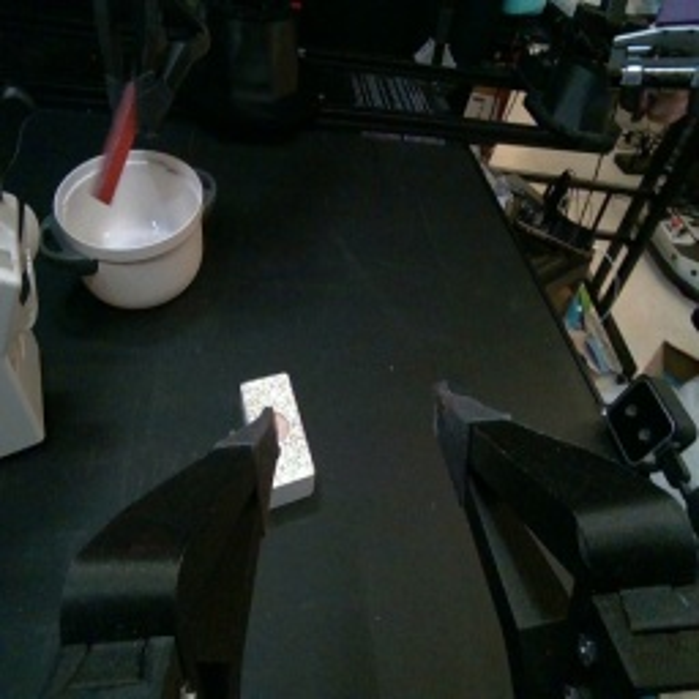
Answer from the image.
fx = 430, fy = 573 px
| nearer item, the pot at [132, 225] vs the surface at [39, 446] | surface at [39, 446] |
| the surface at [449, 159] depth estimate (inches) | 23.2 |
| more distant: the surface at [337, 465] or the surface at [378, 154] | surface at [378, 154] |
